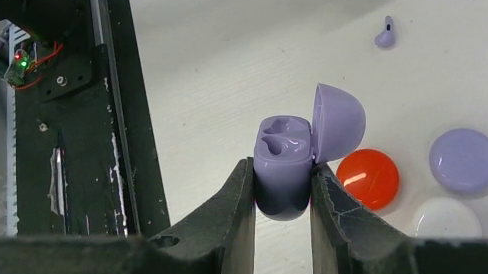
If the arm on the image's left takes whichever of the two is further left, which does it take, the lid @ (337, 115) or the lilac disc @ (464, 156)?
A: the lid
B: the lilac disc
A
Looking from the camera, on which side of the lilac earbud @ (386, 40) would you find the lilac disc, left or right?
A: right
B: left
A
Suppose a toy car drives from the lid straight to the photo's left side. Does it have to cross the middle of the photo?
A: no
B: yes
B
Would you advise leaving a smaller empty area for the lilac disc than for the lid on a desk?
A: yes
B: no
B
If the lid rested centered on top of the lilac disc, would it hide the lilac disc from a camera looking straight down?
A: yes
B: no
B
